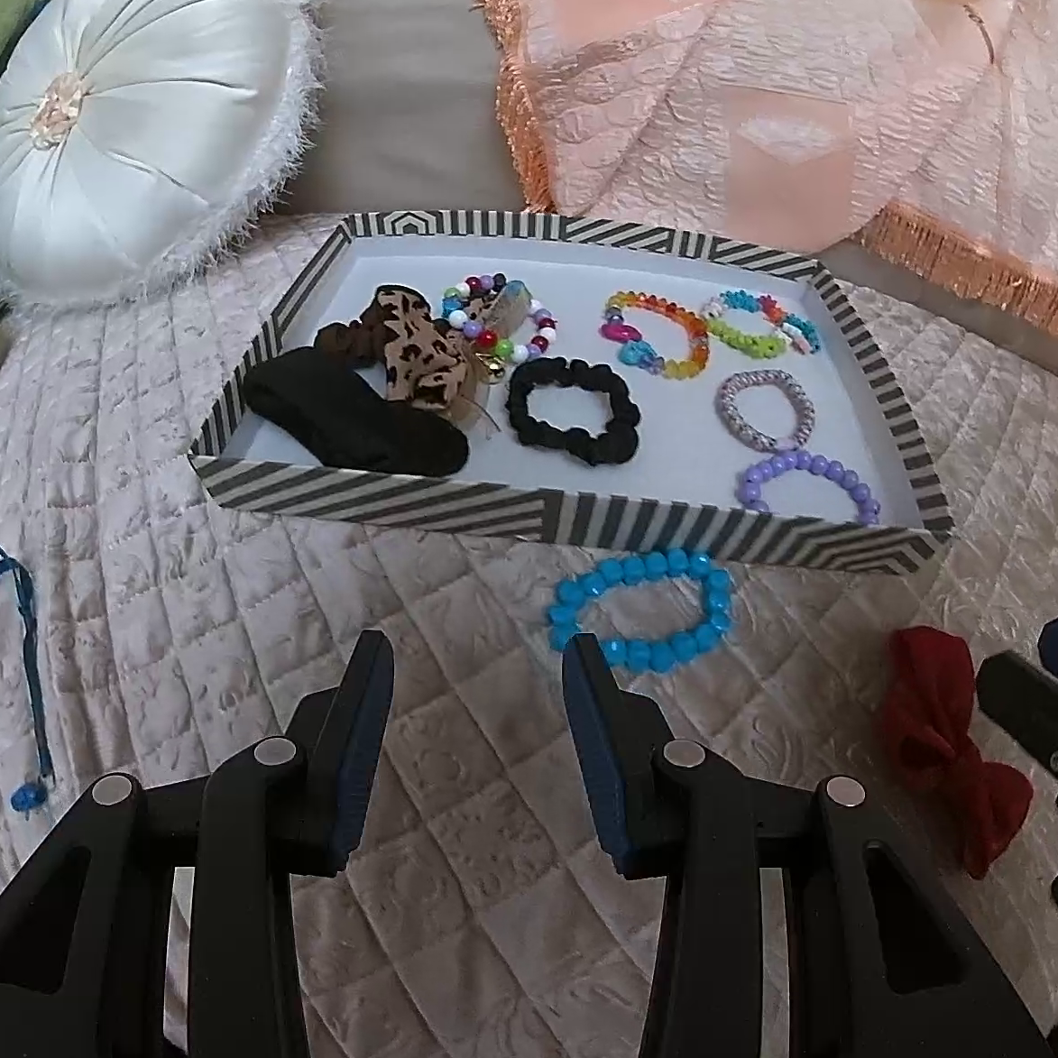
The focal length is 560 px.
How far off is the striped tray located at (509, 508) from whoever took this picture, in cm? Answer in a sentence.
From the viewpoint of this photo, the striped tray located at (509, 508) is 20.0 centimetres away.
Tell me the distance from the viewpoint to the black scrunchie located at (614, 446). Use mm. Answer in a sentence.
In camera coordinates, the black scrunchie located at (614, 446) has a depth of 232 millimetres.
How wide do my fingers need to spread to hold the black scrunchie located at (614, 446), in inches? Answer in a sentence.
Width-wise, the black scrunchie located at (614, 446) comes in at 2.4 inches.
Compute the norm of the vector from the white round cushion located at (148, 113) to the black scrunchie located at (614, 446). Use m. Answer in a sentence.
Going straight from the white round cushion located at (148, 113) to the black scrunchie located at (614, 446) covers 0.397 metres.
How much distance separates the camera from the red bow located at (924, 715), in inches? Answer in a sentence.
The red bow located at (924, 715) has a depth from the camera of 5.5 inches.
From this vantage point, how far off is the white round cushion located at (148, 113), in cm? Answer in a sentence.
In camera coordinates, the white round cushion located at (148, 113) has a depth of 26.9 centimetres.
